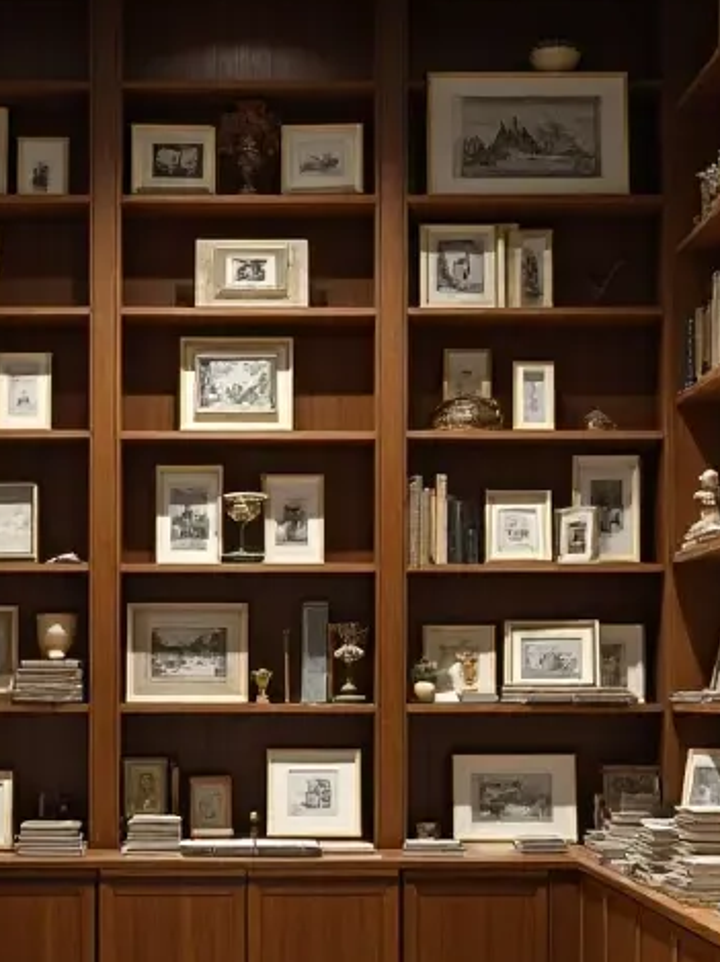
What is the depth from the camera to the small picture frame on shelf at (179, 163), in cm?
705.9
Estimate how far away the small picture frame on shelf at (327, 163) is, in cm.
706.6
